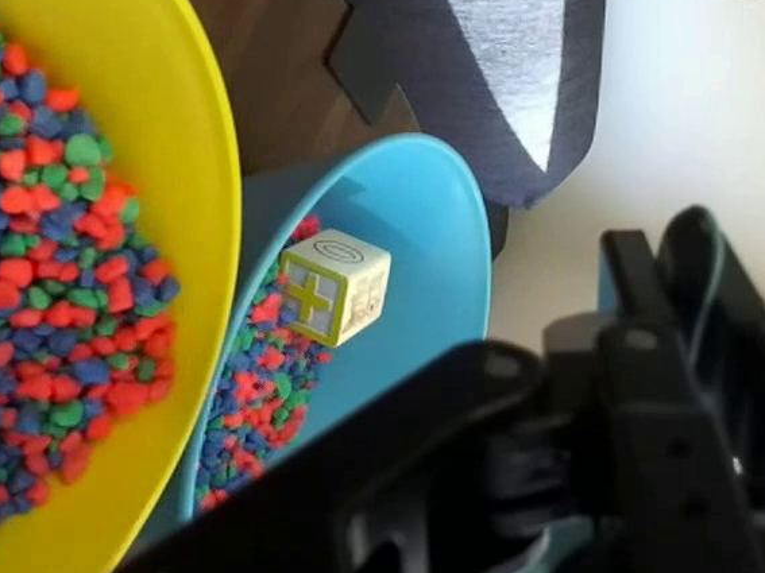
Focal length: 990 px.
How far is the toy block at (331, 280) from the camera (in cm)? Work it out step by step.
Physical size ~ 4.0 cm
Opposite edges: (310, 337), (349, 236)
Size in the image = sqrt((349 - 310)**2 + (337 - 236)**2) = 108 px
Distance from the camera = focal length * physical size / size in the image = 990 * 4.0 / 108 = 36.7 cm
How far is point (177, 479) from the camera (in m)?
0.258
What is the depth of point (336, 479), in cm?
9.8
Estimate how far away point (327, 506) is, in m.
0.095
